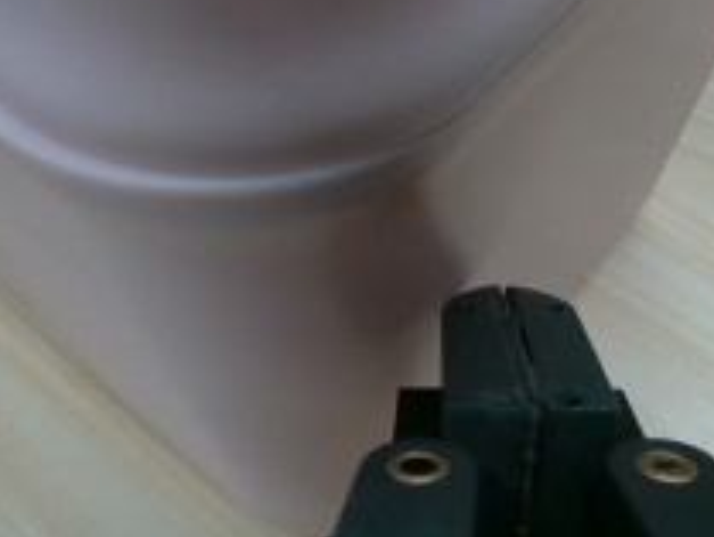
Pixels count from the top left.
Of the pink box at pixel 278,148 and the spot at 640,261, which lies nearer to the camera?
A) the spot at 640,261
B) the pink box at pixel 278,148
B

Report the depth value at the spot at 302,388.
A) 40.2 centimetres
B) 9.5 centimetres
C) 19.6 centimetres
B

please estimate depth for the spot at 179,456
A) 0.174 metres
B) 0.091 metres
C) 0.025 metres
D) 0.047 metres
A

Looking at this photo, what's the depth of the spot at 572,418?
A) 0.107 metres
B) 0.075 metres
B

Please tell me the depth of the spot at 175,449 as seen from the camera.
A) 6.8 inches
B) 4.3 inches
A

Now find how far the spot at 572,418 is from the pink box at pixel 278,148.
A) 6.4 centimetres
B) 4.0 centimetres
B

